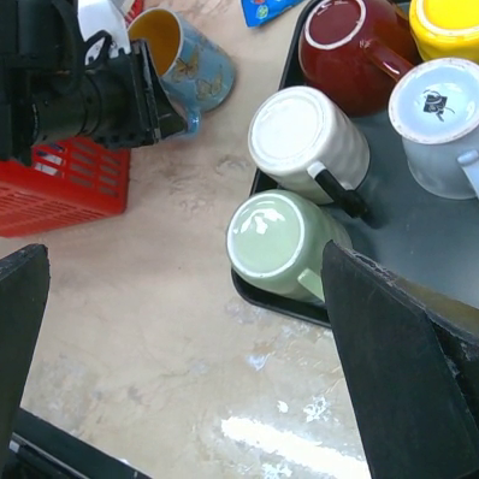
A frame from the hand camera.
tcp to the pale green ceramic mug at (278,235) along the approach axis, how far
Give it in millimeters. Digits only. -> 137
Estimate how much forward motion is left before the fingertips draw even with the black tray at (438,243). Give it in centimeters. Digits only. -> 13.7
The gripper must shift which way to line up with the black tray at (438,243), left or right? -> right
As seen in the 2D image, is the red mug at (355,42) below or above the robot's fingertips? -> above
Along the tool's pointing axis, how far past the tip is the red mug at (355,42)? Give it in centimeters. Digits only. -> 27.5
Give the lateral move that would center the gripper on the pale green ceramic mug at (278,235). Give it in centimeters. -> 7.4 to the right
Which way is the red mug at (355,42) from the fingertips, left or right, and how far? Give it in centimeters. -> 14.4 to the right
